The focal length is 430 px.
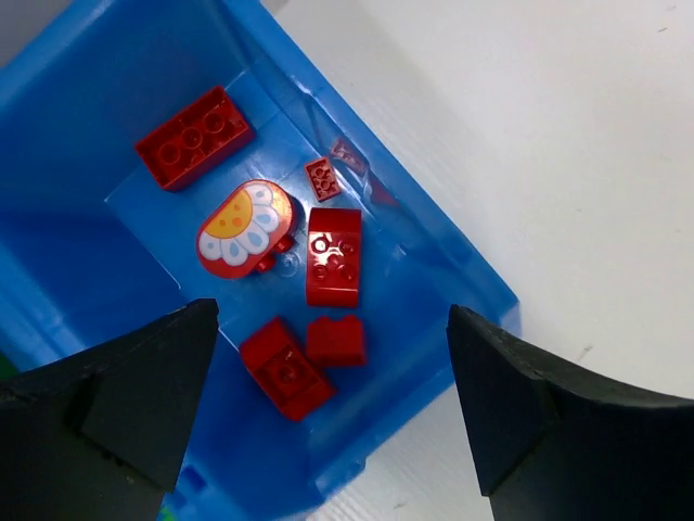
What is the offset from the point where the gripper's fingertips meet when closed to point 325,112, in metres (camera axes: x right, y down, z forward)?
(-0.002, -0.074, 0.012)

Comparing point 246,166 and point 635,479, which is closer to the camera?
point 635,479

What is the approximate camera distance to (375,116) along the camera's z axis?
270 millimetres

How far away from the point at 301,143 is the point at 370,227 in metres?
0.067

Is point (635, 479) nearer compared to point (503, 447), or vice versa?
point (635, 479)

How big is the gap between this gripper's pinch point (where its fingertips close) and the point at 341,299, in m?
0.107

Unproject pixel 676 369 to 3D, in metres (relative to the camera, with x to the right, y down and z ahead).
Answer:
(0.213, 0.068, 0.273)

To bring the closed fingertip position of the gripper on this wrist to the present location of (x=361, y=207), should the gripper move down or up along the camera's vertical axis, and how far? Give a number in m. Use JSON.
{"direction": "up", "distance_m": 0.052}

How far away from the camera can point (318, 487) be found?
224 millimetres

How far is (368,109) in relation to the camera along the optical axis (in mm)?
270

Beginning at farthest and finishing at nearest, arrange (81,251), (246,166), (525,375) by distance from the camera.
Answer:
(246,166), (81,251), (525,375)

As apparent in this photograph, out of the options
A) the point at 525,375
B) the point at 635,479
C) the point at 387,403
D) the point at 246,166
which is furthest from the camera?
the point at 246,166

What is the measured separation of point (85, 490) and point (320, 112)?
141 mm

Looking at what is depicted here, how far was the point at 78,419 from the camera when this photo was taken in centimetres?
7.5

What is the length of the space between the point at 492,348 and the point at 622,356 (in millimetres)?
227

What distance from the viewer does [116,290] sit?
215mm

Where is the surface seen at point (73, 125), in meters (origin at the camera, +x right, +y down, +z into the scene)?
(-0.129, -0.065, 0.198)

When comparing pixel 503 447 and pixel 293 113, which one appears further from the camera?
pixel 293 113

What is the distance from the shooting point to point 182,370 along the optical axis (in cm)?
12.1

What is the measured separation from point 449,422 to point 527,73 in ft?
0.752

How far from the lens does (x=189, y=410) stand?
126 millimetres

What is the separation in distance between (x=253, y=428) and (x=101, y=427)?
0.505 ft

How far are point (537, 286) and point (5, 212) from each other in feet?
0.945

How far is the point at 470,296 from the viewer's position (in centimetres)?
17.6

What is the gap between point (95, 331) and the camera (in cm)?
17.8

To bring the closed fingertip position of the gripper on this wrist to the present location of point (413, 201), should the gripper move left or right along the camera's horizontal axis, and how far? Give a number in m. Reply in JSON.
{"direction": "right", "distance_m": 0.031}

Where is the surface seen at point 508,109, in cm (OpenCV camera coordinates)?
(10.2, -9.8, 26.8)
